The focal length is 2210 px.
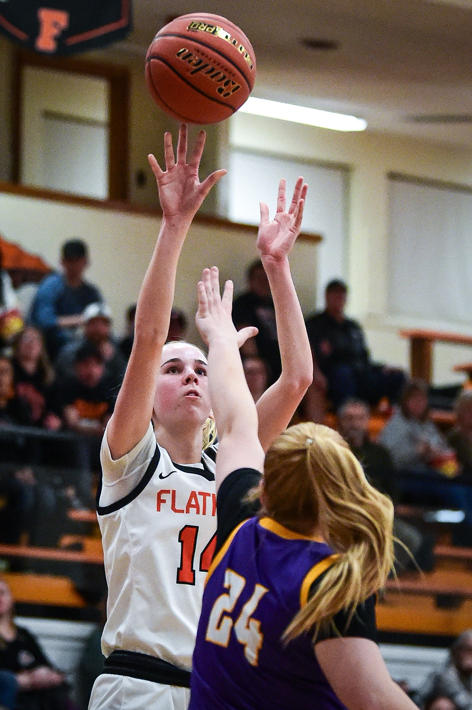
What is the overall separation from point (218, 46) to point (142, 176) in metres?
14.5

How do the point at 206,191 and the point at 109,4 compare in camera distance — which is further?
the point at 109,4

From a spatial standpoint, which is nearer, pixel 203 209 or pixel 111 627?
pixel 111 627

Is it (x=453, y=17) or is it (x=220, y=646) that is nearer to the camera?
(x=220, y=646)

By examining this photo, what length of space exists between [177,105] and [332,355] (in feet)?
38.7

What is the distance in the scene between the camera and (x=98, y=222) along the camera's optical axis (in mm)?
18891

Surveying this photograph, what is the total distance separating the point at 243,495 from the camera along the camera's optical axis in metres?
4.45

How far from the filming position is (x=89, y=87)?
69.9 ft

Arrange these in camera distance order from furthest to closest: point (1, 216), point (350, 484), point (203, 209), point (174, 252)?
point (203, 209) > point (1, 216) > point (174, 252) > point (350, 484)

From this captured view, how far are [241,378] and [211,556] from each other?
35.1 inches

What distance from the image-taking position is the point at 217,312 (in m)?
5.23

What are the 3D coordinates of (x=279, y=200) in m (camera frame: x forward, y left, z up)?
(6.03, -0.12, 0.42)

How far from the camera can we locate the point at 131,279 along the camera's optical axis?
1898 centimetres

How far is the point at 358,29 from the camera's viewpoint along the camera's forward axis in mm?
19312

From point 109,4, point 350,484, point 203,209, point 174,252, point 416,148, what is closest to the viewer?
point 350,484

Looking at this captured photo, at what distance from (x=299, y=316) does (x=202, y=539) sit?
67 cm

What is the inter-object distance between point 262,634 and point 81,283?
1257 cm

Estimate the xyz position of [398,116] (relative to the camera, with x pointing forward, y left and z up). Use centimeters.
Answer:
(2398, -176, 259)

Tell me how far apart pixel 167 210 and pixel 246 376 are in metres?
10.0

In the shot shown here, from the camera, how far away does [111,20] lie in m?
14.3

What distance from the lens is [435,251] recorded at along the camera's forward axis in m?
26.6

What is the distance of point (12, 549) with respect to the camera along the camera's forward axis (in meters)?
13.3

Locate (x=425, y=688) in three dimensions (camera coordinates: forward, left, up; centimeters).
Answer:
(1373, -118, -207)
